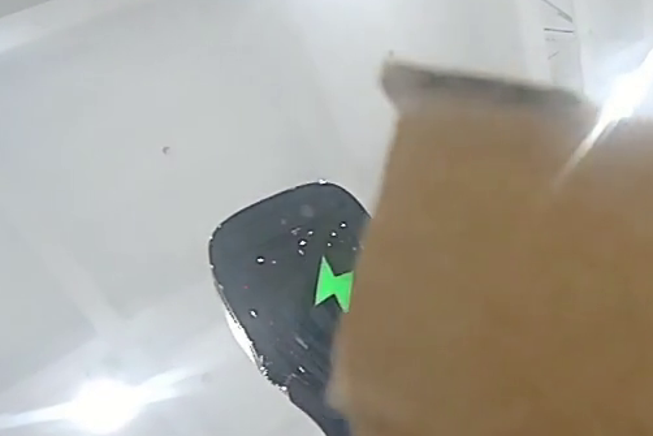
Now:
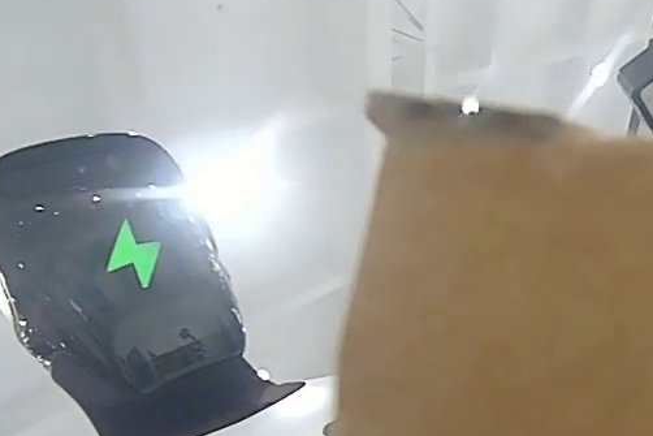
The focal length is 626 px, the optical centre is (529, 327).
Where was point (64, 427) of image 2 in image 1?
out of view
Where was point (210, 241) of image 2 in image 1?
hidden
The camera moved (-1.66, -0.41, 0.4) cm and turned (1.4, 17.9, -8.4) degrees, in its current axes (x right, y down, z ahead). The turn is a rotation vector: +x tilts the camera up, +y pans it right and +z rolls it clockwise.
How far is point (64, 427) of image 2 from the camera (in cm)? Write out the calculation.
Same point in image 1: out of view, so can't triangulate
Depth ≈ 401.1 cm
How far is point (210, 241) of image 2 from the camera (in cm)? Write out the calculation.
Same point in image 1: hidden, so can't triangulate
Depth ≈ 53.1 cm
